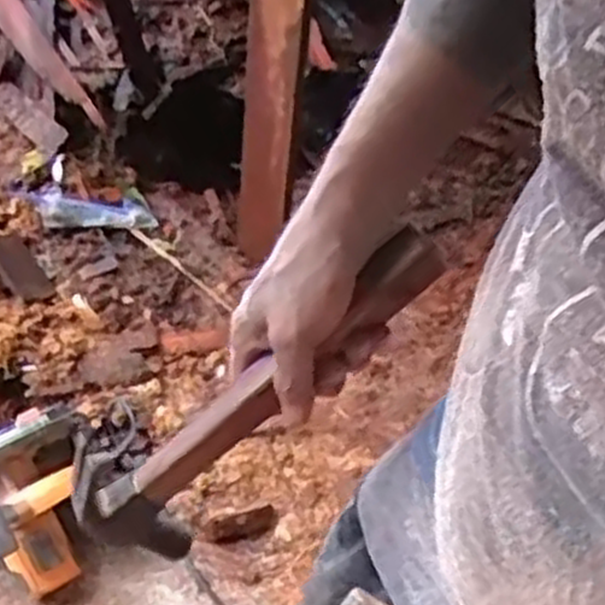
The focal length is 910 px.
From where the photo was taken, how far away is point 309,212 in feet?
1.70

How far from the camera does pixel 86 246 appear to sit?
158.4cm

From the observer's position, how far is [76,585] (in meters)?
1.27

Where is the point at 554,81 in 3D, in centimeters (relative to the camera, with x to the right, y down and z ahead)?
(7.2, -6.2, 27.6)

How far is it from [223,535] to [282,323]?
947mm

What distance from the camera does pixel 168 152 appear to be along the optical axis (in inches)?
69.44

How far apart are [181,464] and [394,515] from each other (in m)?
0.14

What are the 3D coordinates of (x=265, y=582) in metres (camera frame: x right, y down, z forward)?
(-0.056, 0.427, 1.343)

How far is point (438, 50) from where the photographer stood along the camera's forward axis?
1.620 feet

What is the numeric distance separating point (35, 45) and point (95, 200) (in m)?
0.31

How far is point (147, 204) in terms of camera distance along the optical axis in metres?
1.70

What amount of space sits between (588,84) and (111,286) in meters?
1.35

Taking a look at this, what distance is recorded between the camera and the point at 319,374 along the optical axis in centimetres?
53.8

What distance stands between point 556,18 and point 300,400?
1.003 feet

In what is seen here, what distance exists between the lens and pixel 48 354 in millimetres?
1435

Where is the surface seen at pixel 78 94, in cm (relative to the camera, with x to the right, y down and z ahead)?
(-41.0, -37.4, 168.2)

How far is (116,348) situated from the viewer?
1493 mm
